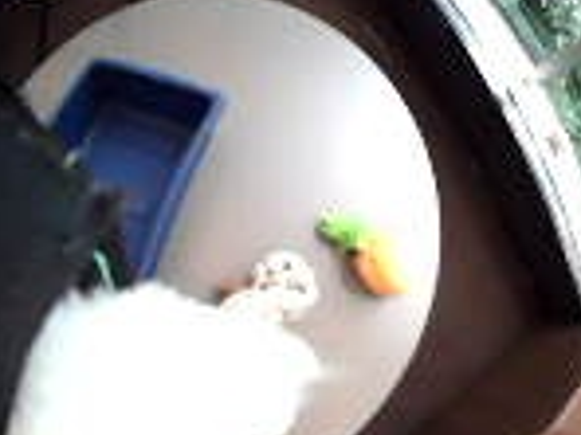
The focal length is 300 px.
Measure how far the point at 422,174 and the point at 261,307 are from each other. (in mm)
Answer:
397 millimetres
Of the point at 394,107 and the point at 249,178, which one is farther from the camera?
Answer:
the point at 394,107
More than 900 millimetres between the camera and the point at 422,174? Answer yes or no.
Answer:
no
Say the depth of the point at 508,158. (in mm)
Answer:
1041 millimetres
Nearer to camera: the point at 359,272, or the point at 261,307?
Answer:
the point at 261,307
How far away does the point at 445,158 sit from the point where this was shot? (in mm)
Answer:
1188 millimetres
Determine the distance from the point at 508,158 to the point at 359,272. (in mm)
Answer:
1052 millimetres
